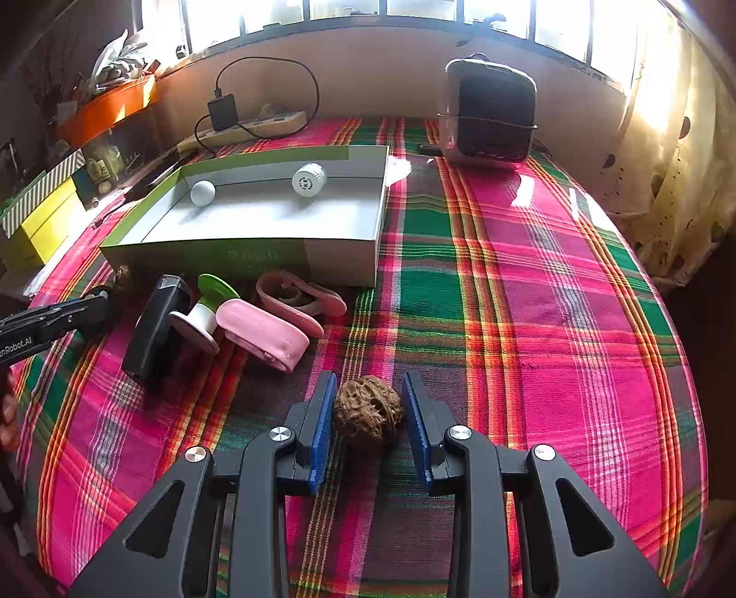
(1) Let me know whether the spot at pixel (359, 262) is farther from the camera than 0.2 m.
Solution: no
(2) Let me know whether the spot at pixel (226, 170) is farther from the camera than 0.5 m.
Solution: no
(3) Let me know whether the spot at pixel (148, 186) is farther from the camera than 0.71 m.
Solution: no
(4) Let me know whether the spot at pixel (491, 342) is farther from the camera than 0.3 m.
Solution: no
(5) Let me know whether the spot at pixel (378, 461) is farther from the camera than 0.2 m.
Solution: no
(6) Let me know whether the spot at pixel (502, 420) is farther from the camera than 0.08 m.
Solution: yes
